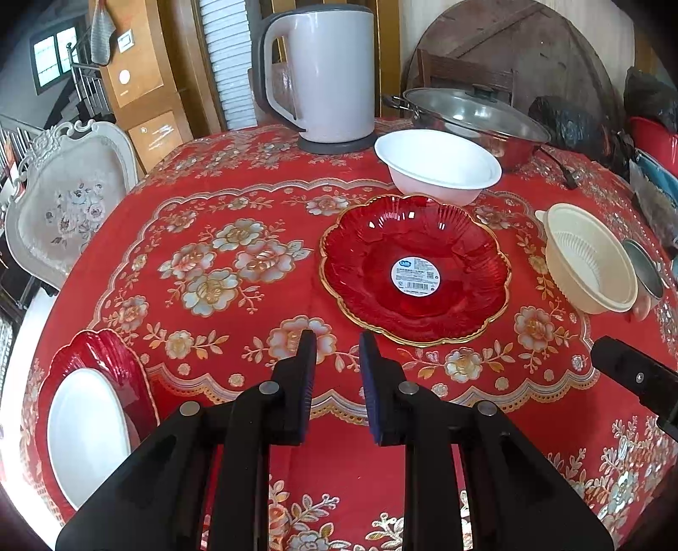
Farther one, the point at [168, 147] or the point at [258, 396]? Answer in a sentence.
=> In this photo, of the point at [168, 147] and the point at [258, 396], the more distant one is the point at [168, 147].
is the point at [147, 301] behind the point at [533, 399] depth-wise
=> yes
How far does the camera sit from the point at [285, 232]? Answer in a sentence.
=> The point at [285, 232] appears at a camera distance of 271mm.
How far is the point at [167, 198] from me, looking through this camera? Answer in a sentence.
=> The distance from the camera to the point at [167, 198] comes out to 356mm.
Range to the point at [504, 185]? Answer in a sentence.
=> Looking through the camera, the point at [504, 185] is about 314mm away.
